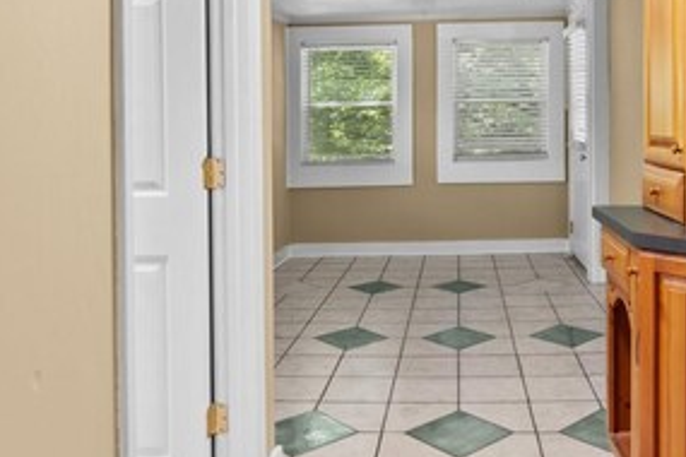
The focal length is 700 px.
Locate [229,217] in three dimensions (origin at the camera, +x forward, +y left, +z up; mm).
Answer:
(2205, 330, 42)

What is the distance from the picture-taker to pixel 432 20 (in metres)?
6.39

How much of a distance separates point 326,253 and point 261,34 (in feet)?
15.9

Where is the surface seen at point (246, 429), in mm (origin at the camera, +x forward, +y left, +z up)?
(2291, 278, -604)

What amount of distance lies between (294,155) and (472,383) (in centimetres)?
376

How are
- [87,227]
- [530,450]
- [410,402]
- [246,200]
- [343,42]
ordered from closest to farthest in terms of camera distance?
[87,227]
[246,200]
[530,450]
[410,402]
[343,42]

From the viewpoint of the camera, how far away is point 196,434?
2.28 metres

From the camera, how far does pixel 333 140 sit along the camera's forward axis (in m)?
6.75

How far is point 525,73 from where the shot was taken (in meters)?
6.33

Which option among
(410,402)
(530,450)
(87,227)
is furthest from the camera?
(410,402)

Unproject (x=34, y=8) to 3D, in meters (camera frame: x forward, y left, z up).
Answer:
(1.07, 0.44, 0.33)

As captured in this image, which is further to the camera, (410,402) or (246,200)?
(410,402)

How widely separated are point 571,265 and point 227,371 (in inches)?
174

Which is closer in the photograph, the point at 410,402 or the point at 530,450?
the point at 530,450

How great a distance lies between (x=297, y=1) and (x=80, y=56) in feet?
15.0

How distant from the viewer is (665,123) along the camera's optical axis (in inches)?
80.5

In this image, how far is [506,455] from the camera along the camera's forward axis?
270 cm

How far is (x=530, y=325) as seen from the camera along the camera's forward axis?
4.38 m

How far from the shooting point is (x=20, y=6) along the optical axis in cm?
103

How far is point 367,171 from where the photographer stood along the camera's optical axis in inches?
266

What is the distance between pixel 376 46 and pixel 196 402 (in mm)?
4843

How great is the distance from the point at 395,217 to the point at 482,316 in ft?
7.55
